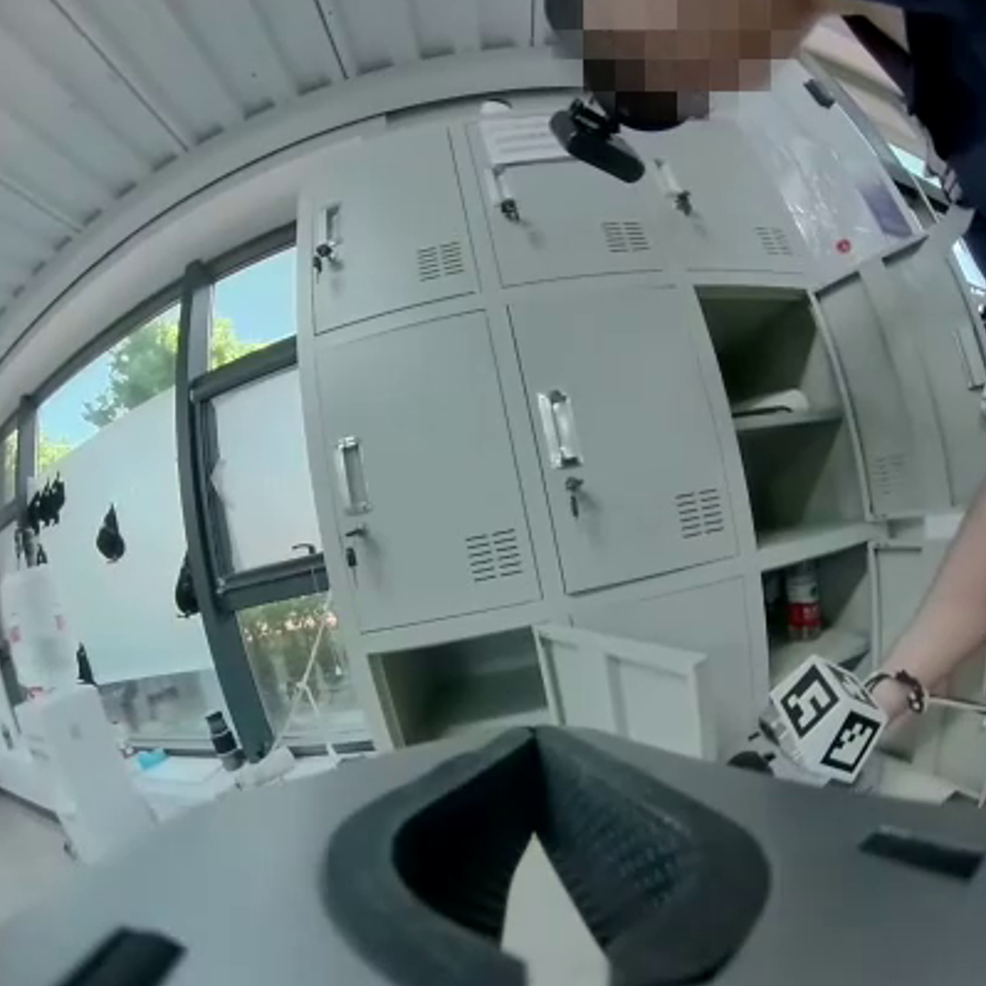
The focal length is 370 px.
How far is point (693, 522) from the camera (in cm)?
48.3
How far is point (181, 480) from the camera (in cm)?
110.6
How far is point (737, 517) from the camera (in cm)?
48.4
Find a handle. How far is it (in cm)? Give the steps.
Location: (557, 413)
Edge pixels: (552, 390), (566, 466)
Span in the image = sqrt((566 - 552)^2 + (466 - 390)^2) = 77 px
Physical span ≈ 10.5 cm
Depth = focal length * physical span / span in the image = 370 * 10.5 / 77 = 50.5 cm
